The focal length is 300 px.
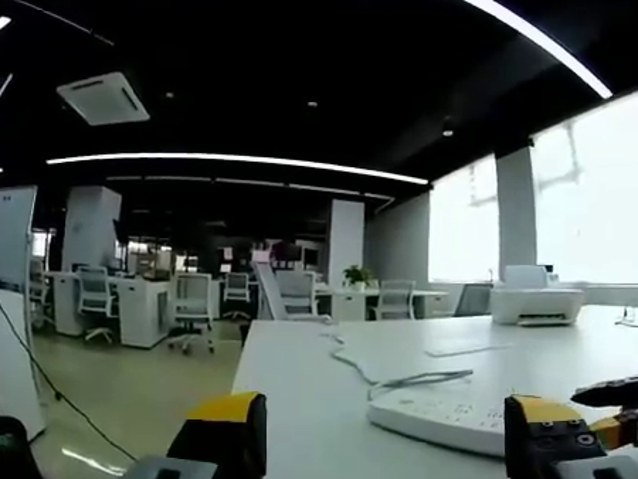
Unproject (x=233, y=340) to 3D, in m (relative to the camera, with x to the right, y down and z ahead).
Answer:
(-1.264, 1.389, 3.947)

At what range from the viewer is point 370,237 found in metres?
7.513

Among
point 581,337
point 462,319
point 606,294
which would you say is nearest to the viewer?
point 581,337

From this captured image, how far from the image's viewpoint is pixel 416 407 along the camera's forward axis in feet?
0.998

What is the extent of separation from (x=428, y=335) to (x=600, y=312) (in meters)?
1.295

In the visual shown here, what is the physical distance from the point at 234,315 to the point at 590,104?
6.521 meters

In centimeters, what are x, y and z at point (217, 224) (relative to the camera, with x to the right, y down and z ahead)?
(-219.6, -33.9, 616.7)

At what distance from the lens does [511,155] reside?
315.8cm

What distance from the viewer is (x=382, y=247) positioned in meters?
7.086

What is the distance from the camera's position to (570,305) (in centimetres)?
91.7

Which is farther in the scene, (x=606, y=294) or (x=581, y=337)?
(x=606, y=294)

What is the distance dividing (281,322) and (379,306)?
8.073ft

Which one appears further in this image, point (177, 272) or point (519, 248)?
point (177, 272)

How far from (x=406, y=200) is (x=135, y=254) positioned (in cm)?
574.2

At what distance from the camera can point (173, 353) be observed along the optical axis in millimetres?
3048

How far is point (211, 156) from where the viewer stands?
4000 mm

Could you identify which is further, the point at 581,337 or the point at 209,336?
the point at 209,336

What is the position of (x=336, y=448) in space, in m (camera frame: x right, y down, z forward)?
(0.008, 0.227, 0.268)

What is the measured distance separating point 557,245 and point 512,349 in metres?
2.651

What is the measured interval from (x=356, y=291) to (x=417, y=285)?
84.35 inches

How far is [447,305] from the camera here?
3878 mm

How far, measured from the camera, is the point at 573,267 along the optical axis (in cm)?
217.8

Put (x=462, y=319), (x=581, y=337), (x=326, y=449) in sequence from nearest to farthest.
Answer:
(x=326, y=449), (x=581, y=337), (x=462, y=319)
